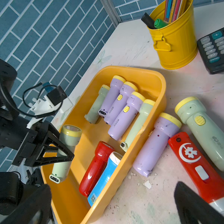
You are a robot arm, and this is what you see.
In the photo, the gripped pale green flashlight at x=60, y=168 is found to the left of the gripper.
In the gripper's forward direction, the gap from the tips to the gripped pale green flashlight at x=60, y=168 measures 0.125 metres.
